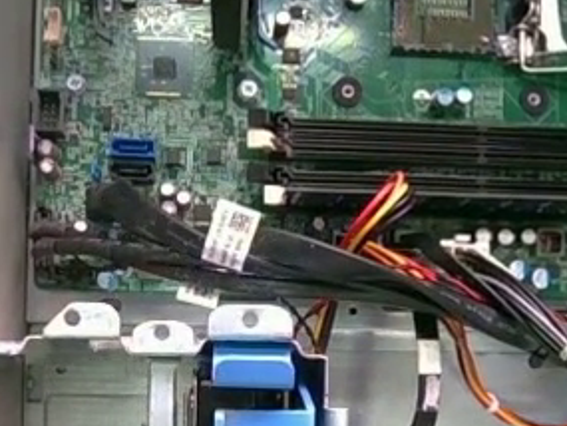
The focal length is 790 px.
If I'm looking through this camera, how far away is point (102, 229)?
A: 127 millimetres
B: 265 millimetres
-> B
Which one is more distant from the lens: point (237, 68) or point (430, 343)?
A: point (237, 68)
B: point (430, 343)
-> A
I need to know: is point (44, 385) over 200 millimetres from the camera?
A: No
B: Yes
-> B
distance from camera to point (174, 114)?
A: 659 millimetres
B: 146 millimetres
C: 310 millimetres
-> C
Point (22, 192) is how far from the camera?
A: 576 millimetres
B: 146 millimetres
C: 290 millimetres
-> C
How much distance separates the camera from point (32, 168)?
A: 535 millimetres
B: 298 millimetres
-> B
